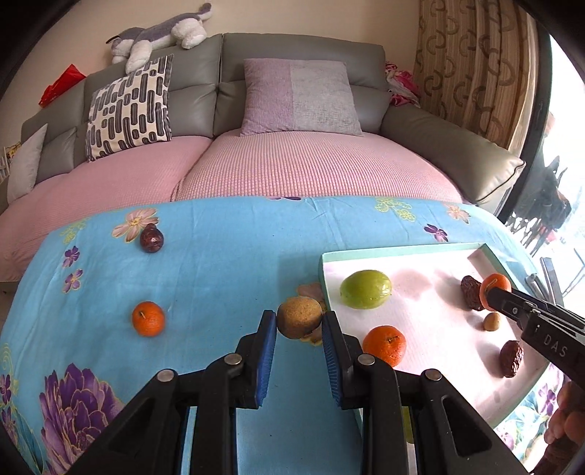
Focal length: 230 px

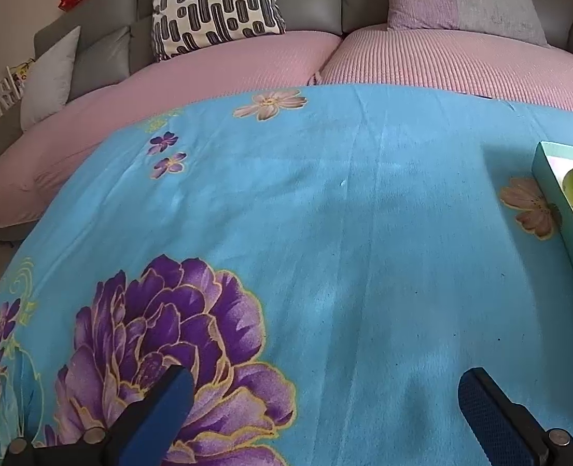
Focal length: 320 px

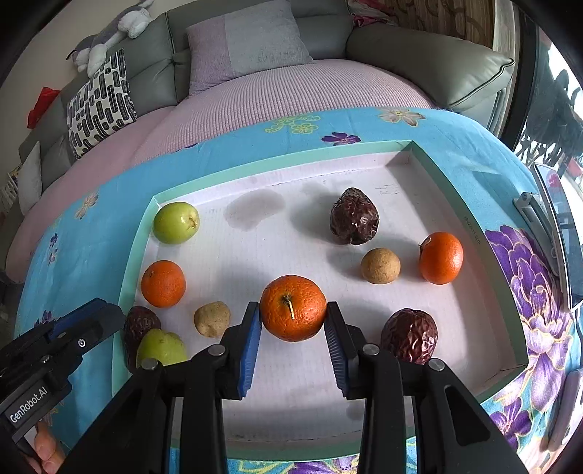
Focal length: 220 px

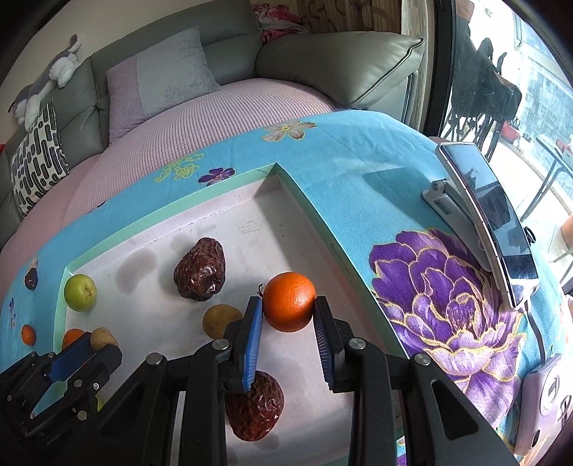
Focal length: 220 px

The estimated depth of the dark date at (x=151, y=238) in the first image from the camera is 0.243 m.
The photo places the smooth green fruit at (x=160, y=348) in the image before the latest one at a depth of 0.115 m.
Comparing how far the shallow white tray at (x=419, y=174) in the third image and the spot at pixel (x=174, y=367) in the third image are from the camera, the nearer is the spot at pixel (x=174, y=367) in the third image.
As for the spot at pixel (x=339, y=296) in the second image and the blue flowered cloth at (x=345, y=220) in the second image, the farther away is the blue flowered cloth at (x=345, y=220) in the second image.
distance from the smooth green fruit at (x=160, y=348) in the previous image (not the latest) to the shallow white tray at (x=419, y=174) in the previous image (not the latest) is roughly 0.270 m
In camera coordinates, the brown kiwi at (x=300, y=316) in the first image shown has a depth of 0.115 m.
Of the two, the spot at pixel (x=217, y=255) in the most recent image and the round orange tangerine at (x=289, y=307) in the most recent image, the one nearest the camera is the round orange tangerine at (x=289, y=307) in the most recent image.
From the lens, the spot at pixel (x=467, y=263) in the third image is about 0.141 m away.
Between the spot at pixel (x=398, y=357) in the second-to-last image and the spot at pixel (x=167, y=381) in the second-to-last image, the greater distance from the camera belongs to the spot at pixel (x=398, y=357) in the second-to-last image.
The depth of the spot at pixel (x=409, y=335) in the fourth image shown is 0.122 m.
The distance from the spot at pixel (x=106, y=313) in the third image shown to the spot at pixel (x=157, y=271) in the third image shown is 0.055 m.
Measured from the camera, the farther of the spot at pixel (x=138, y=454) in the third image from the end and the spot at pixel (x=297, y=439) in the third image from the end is the spot at pixel (x=297, y=439) in the third image from the end.
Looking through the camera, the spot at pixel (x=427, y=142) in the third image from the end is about 0.262 m away.
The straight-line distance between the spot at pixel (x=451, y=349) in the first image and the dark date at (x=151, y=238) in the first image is 0.377 m.
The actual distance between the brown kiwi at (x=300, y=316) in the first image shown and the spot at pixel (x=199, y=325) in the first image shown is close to 0.132 m.
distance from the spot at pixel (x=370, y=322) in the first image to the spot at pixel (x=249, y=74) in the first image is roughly 0.876 m
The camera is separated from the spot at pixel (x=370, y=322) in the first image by 0.211 m.
